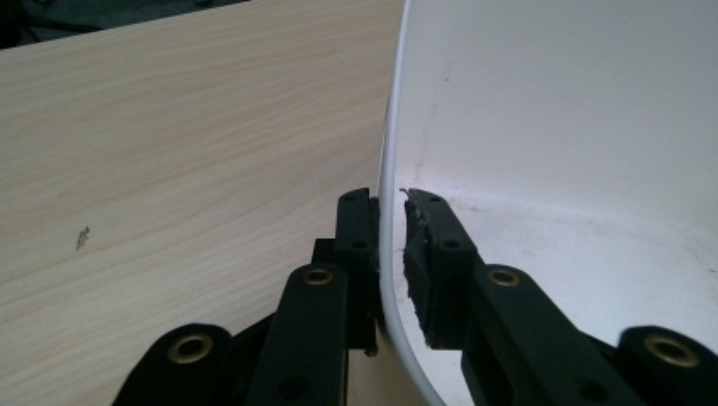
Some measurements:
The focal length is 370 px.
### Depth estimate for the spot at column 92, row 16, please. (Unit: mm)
1418

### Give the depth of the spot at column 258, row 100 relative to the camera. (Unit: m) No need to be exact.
0.30

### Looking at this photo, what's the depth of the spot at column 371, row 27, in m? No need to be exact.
0.38

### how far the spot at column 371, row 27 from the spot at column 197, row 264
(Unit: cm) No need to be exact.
29

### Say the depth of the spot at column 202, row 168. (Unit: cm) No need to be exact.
26

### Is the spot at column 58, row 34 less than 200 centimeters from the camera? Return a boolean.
true

